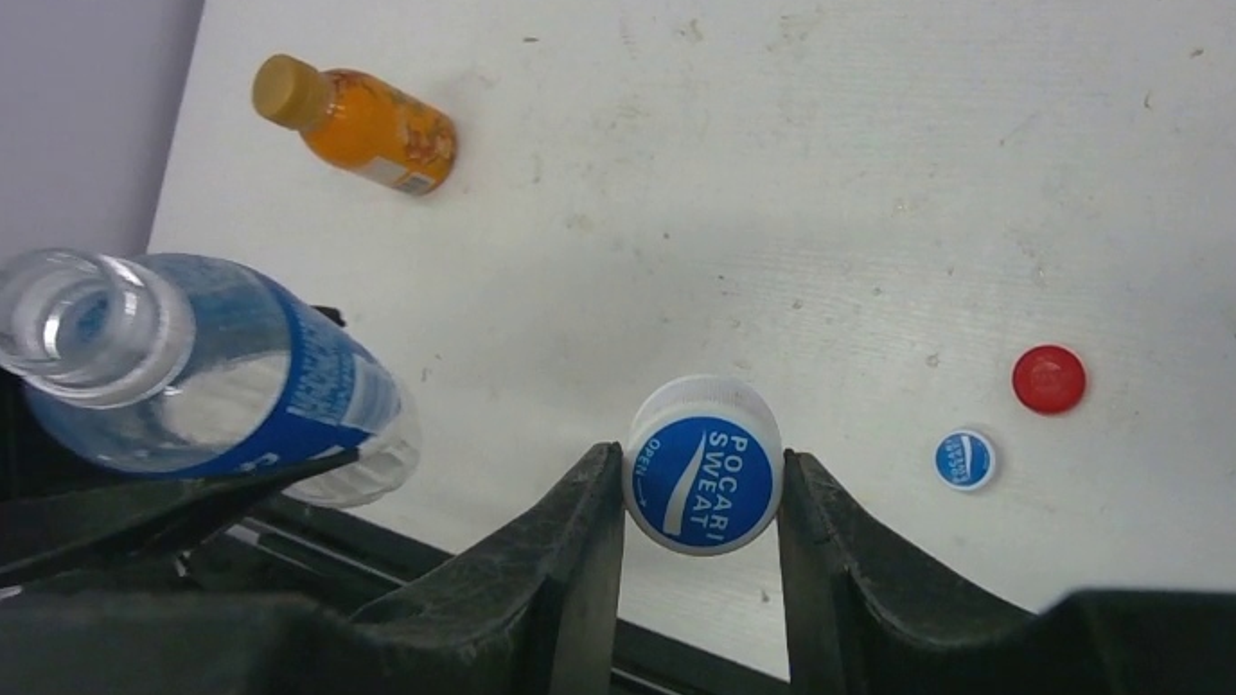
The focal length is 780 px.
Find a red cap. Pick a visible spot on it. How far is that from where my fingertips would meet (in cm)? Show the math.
Where the fingertips would meet: pixel (700, 455), depth ≈ 14.9 cm
Red cap: pixel (1048, 370), depth ≈ 35.7 cm
Forward = object depth - fingertip depth = 35.7 - 14.9 = 20.8 cm
Right of the fingertips ≈ 15.5 cm
Down from the fingertips ≈ -1.3 cm
Total distance = √(forward² + right² + down²) = √(20.8² + 15.5² + (-1.3)²) = 26.0 cm
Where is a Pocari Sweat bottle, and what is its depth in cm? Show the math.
Location: (196, 379)
Opposite edges: (180, 476), (215, 260)
Size in the image = √((215 - 180)² + (476 - 260)²) = 219 px
Real size ≈ 5.4 cm
Distance from the camera = focal length · real size / size in the image = 780 · 5.4 / 219 = 19.2 cm
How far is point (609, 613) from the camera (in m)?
0.124
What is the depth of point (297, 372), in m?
0.203
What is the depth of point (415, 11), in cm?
58.3
